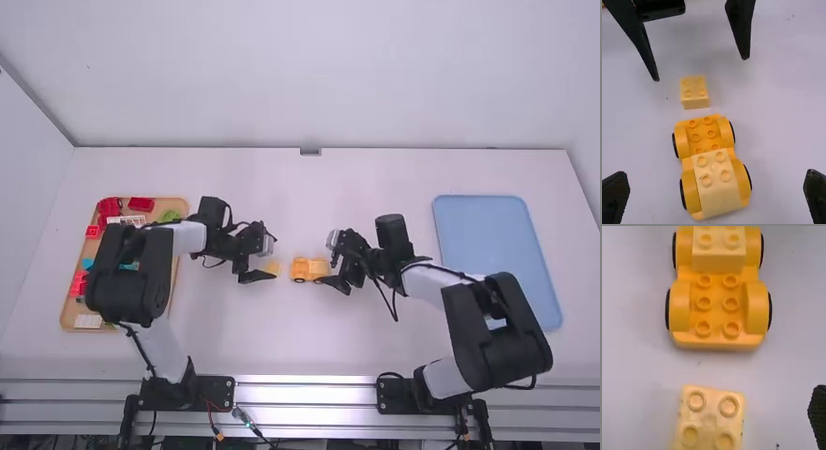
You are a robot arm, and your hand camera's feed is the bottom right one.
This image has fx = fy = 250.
> Does the hand's line of travel pass the mounted block at (718, 251) at a distance of 1.9 centimeters or less? (Y/N)
N.
> Does the hand's line of travel pass the loose yellow block at (708, 425) at a distance of 2 centimeters or less? (Y/N)
N.
> what depth is the loose yellow block at (708, 425) at
[cm]
12.0 centimeters.
